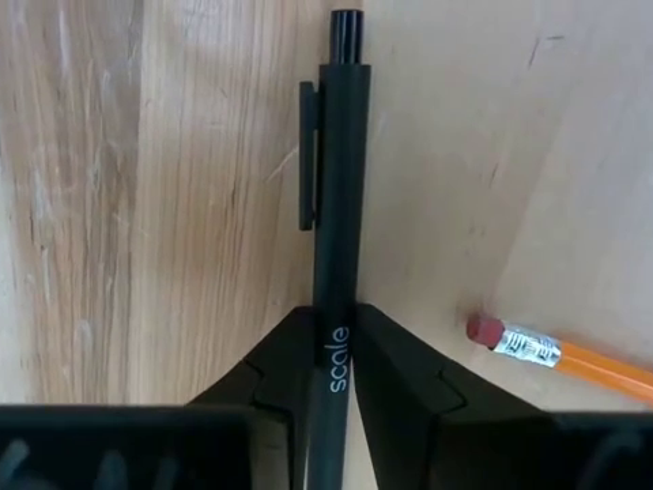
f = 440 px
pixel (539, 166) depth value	9.2 centimetres
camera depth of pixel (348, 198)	8.9 centimetres
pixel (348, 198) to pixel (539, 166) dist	3.9 centimetres
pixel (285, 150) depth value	9.2 centimetres
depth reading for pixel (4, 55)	8.6 centimetres
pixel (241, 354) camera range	10.8 centimetres
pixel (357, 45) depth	8.4 centimetres
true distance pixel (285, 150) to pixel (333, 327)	4.0 centimetres
